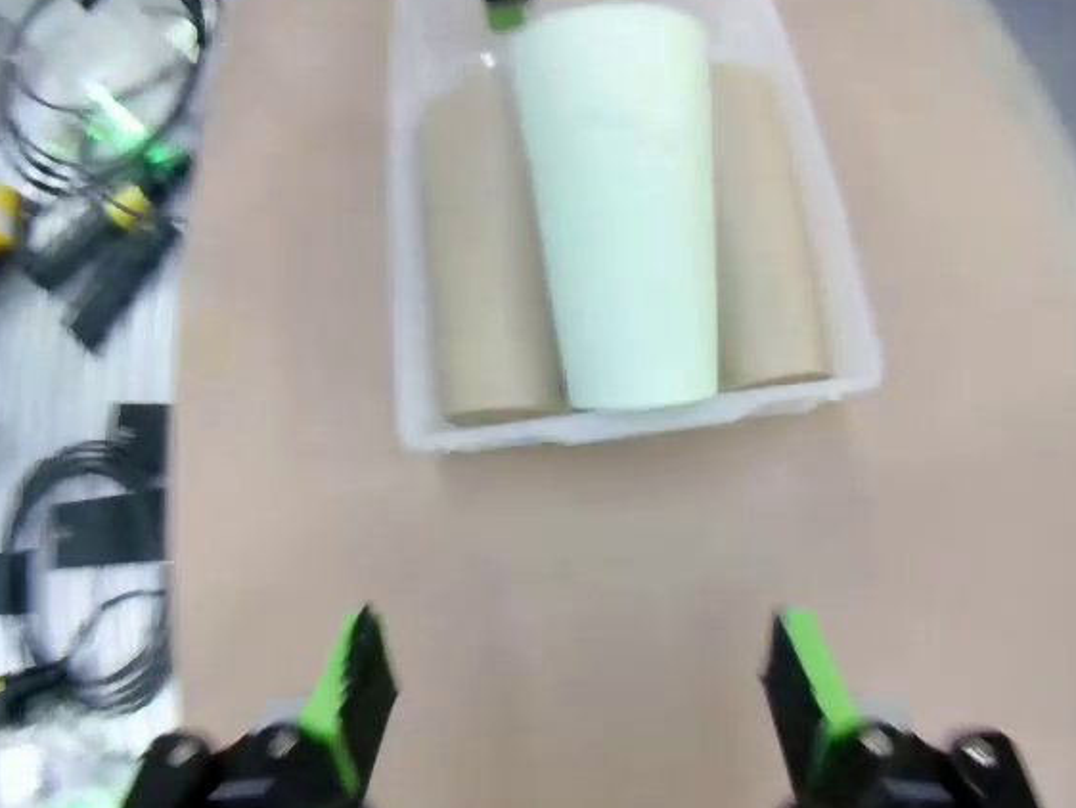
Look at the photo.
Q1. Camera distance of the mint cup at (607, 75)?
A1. 23.6 centimeters.

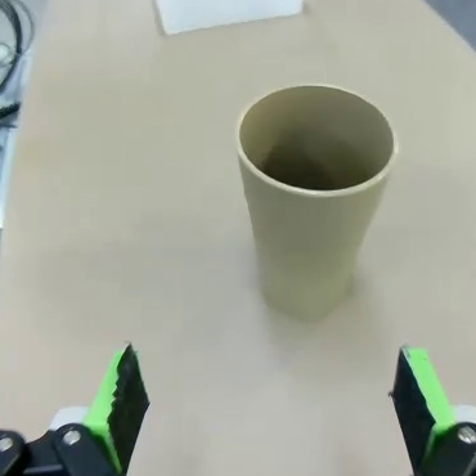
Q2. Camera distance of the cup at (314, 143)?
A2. 29.7 centimeters.

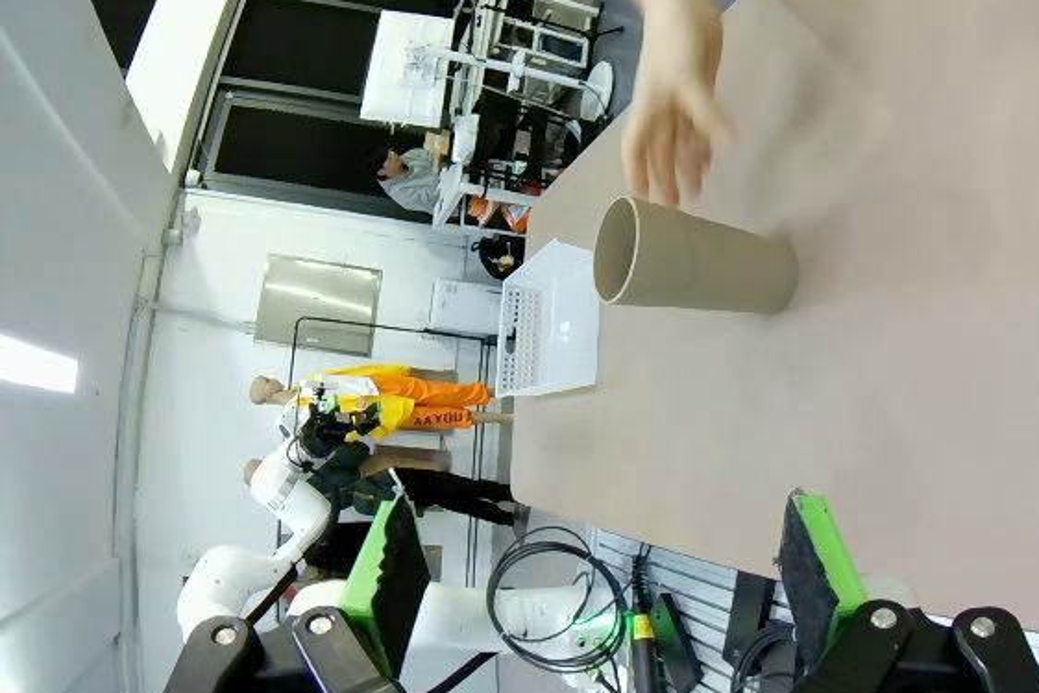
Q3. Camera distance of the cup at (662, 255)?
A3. 49.0 centimeters.

